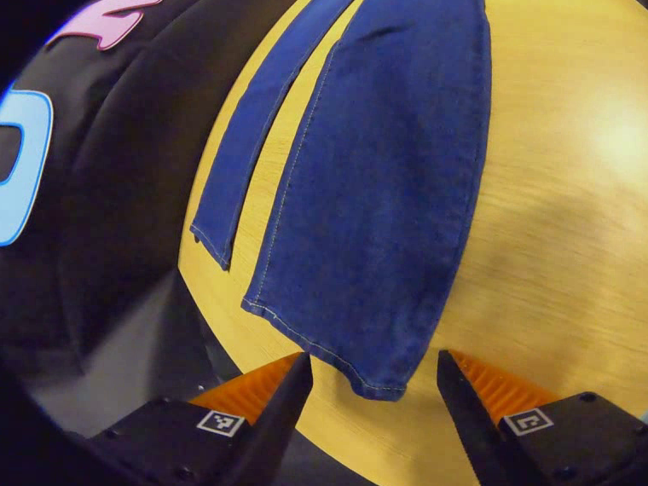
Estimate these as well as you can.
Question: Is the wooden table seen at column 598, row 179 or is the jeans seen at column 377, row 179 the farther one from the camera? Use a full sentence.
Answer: In this photo, of the wooden table seen at column 598, row 179 and the jeans seen at column 377, row 179, the more distant one is the jeans.

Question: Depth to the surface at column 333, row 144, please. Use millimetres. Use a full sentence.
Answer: From where the picture was taken, the surface at column 333, row 144 is about 198 millimetres away.

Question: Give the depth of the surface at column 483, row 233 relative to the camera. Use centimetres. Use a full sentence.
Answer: The surface at column 483, row 233 lies at roughly 11.4 centimetres from the camera.

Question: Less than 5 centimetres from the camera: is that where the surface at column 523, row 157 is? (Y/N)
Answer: N.

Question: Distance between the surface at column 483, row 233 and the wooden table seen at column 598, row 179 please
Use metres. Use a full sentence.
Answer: Measured in 3D, the distance from the surface at column 483, row 233 to the wooden table seen at column 598, row 179 is 0.067 metres.

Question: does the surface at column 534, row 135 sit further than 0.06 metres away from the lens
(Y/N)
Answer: Y.

